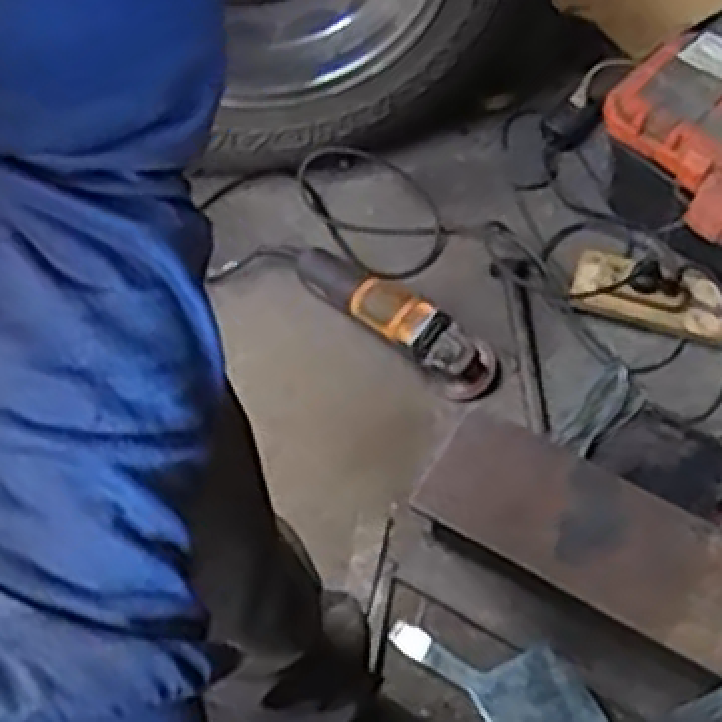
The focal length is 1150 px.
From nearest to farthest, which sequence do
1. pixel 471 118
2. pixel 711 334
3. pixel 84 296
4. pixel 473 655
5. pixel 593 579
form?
pixel 84 296 → pixel 593 579 → pixel 473 655 → pixel 711 334 → pixel 471 118

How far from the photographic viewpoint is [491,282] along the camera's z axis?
1.47 metres

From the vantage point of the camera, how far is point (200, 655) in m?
0.37

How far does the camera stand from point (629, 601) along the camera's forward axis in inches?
39.68

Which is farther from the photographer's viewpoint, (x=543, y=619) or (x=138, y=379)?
(x=543, y=619)

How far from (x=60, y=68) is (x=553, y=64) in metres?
1.41

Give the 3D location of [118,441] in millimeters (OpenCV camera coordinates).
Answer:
(-76, 25, 365)

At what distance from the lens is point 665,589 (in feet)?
3.32

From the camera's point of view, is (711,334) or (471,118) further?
(471,118)

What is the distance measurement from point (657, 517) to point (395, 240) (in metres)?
0.61

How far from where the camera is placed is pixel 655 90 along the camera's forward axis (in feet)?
4.41

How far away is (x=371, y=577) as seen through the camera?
4.291ft

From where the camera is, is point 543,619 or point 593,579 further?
point 543,619

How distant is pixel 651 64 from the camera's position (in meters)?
1.39

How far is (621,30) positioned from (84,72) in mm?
1436

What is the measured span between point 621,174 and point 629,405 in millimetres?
325

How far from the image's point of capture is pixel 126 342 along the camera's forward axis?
365 millimetres

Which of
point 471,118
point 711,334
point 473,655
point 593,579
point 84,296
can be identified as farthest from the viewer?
point 471,118

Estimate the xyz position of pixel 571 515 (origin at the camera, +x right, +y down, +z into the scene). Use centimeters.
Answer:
(19.4, 14.2, 105.9)

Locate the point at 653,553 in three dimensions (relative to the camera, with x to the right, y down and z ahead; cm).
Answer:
(26.2, 17.2, 102.9)

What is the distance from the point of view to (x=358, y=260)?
1518 millimetres

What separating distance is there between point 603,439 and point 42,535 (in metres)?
1.10

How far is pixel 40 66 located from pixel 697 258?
1.26 m
